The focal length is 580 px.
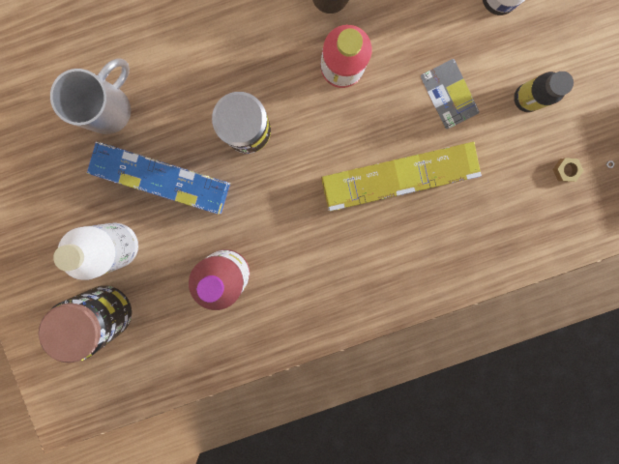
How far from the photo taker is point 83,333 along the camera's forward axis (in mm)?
692

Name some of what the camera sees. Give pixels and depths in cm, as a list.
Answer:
- bottle (219, 279): 68.4 cm
- nut (574, 167): 82.1 cm
- box (158, 178): 78.3 cm

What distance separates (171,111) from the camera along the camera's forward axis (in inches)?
32.14

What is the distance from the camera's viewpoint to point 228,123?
0.698 metres

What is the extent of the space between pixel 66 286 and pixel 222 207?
9.96 inches

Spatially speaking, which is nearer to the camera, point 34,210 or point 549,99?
point 549,99

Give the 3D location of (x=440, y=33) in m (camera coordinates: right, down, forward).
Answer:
(0.186, -0.281, 0.816)

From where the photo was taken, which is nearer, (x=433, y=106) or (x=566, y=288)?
(x=433, y=106)

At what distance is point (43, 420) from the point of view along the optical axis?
839 mm

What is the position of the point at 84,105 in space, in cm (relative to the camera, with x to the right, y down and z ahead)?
(-31.6, -17.7, 81.0)

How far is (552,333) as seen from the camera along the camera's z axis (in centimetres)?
154.8

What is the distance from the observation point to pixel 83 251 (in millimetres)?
672

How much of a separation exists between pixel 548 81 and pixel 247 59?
0.402 meters

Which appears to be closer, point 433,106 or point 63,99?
point 63,99

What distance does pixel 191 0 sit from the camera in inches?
31.80

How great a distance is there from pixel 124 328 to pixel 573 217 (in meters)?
0.660

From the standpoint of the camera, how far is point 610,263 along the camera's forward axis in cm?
156.2

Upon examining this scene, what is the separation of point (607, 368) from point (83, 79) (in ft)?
3.847
